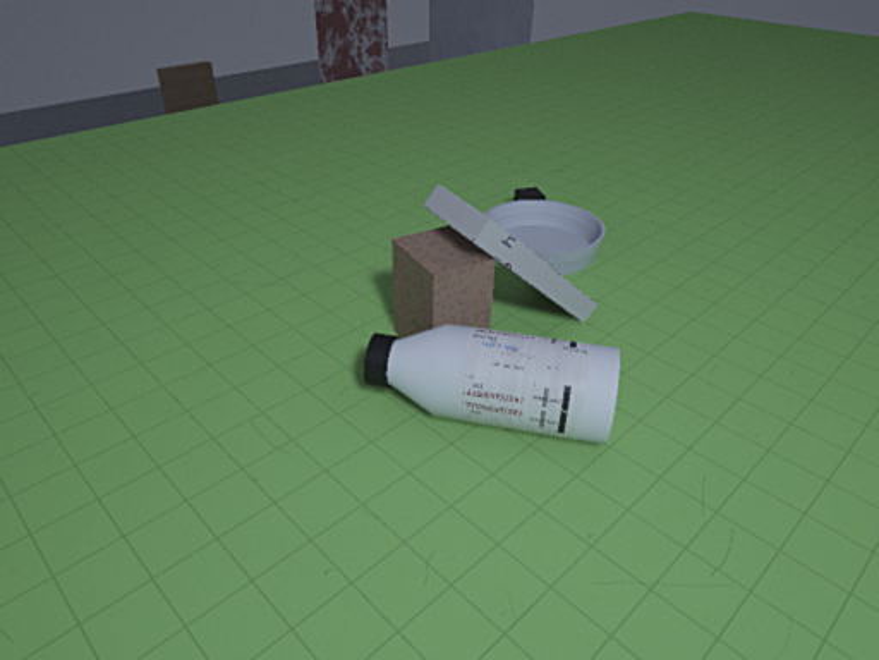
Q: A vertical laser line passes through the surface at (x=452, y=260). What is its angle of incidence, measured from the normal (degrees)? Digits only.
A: 1
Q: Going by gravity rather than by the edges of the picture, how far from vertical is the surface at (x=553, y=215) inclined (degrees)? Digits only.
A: 13
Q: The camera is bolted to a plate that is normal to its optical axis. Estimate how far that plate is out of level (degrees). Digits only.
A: 56
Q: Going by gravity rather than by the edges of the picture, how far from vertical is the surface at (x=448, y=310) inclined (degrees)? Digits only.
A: 0
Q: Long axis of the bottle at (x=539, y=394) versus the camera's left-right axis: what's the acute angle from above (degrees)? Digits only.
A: 13
